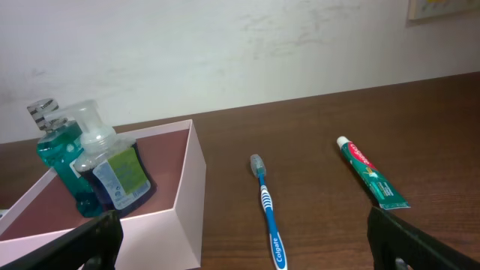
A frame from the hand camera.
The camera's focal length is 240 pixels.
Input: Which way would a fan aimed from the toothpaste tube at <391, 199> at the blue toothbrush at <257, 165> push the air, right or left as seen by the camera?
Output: Left
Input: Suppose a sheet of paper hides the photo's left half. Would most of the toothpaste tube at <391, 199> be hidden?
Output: No
